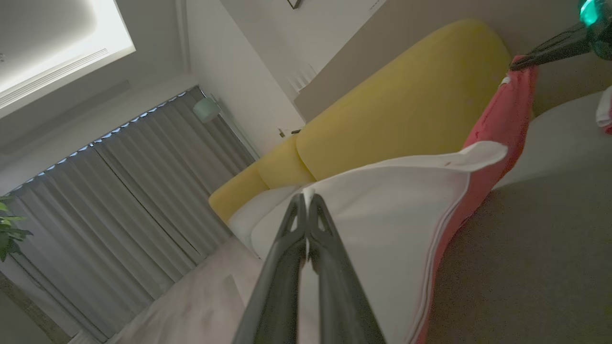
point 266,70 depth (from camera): 178.5 centimeters
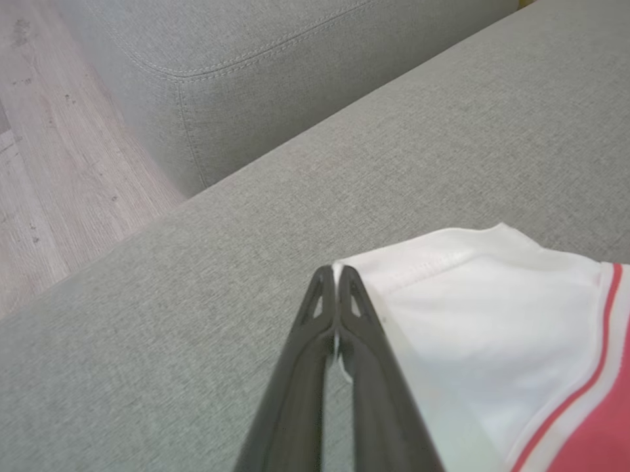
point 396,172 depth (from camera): 19.9 centimeters
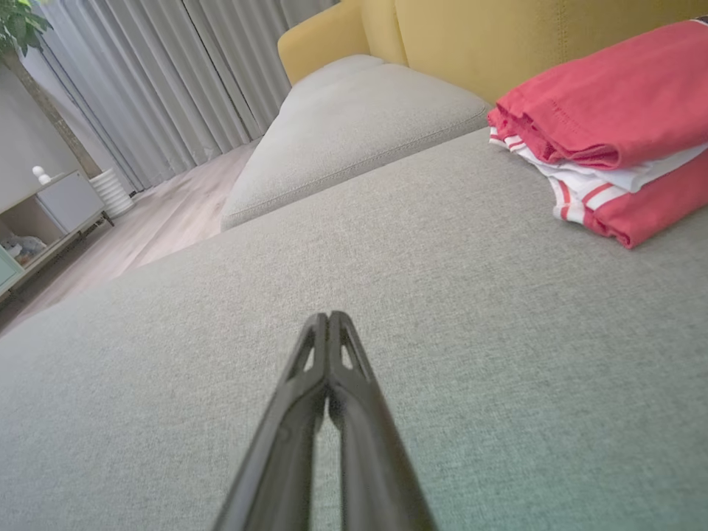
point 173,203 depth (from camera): 260.1 centimeters
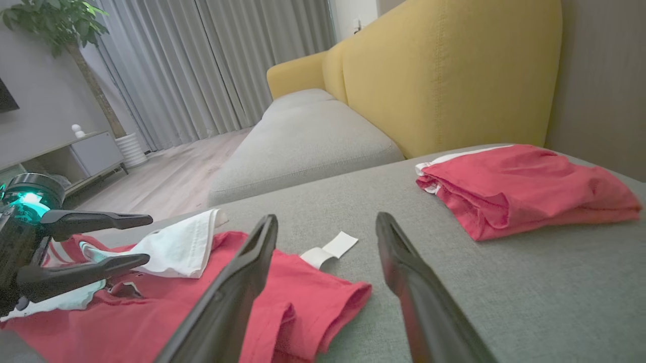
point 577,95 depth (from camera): 50.5 centimeters
